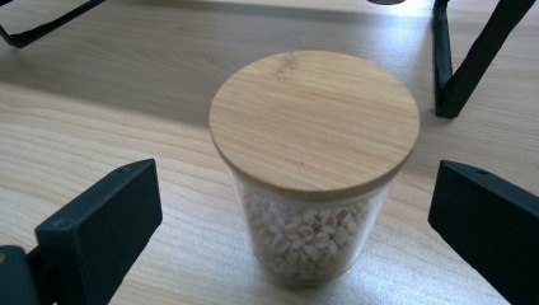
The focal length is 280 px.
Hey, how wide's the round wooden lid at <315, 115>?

0.077m

